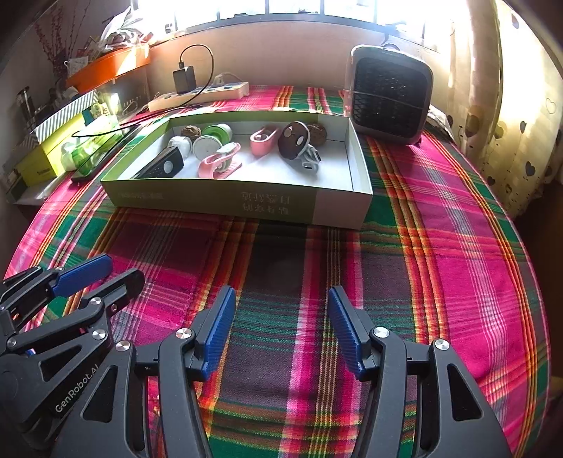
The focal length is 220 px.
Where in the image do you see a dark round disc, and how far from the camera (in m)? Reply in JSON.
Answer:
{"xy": [294, 140], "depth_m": 0.200}

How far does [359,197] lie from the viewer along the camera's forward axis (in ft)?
0.435

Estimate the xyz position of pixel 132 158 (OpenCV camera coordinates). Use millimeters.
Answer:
(-166, -88, 191)

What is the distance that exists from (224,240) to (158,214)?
74 mm

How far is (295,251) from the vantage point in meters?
0.147

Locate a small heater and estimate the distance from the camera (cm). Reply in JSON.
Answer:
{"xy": [388, 95], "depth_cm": 20.2}

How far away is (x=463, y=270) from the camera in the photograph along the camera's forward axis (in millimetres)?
130

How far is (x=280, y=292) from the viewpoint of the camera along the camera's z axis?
12.9 cm

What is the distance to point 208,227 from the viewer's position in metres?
0.162

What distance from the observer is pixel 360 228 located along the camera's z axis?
15.5 cm

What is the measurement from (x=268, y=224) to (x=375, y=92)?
0.217 meters

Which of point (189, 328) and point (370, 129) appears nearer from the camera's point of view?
point (189, 328)

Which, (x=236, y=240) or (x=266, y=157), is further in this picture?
(x=266, y=157)

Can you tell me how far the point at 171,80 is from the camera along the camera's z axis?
47.5 cm

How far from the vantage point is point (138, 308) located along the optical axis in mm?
118

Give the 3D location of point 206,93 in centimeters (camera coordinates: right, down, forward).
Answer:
(-15.9, -30.9, 37.8)

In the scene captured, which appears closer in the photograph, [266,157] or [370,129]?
[266,157]

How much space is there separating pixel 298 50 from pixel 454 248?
56.0cm

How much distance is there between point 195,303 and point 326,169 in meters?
0.167
